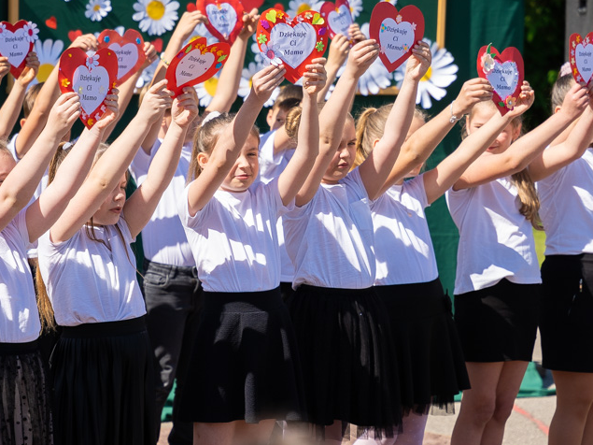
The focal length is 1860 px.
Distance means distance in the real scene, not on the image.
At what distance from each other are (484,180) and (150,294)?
190 centimetres

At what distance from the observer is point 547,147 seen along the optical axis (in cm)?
755

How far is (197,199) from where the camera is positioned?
6.19 m

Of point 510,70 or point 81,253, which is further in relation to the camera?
point 510,70

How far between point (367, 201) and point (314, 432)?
89 centimetres

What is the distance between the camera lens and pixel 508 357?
728 cm

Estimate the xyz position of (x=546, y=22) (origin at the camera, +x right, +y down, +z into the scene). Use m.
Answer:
(3.65, -2.91, 27.03)

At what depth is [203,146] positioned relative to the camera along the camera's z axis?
6560 mm

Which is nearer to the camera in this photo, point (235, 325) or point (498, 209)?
point (235, 325)

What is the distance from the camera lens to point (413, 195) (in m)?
7.31

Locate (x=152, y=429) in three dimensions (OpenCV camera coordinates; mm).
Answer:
(-474, 682, 6122)

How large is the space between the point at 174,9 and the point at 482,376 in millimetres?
3902

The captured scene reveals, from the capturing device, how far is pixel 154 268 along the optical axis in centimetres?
854

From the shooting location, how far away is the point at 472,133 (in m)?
7.69

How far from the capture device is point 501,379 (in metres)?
7.44

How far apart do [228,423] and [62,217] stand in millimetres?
1025

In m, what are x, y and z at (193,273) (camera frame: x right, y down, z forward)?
(-0.47, 0.23, 8.52)

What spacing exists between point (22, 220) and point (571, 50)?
113 inches

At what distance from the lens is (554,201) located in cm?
763

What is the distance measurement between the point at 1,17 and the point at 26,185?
5.15 metres

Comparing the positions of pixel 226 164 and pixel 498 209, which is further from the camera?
pixel 498 209
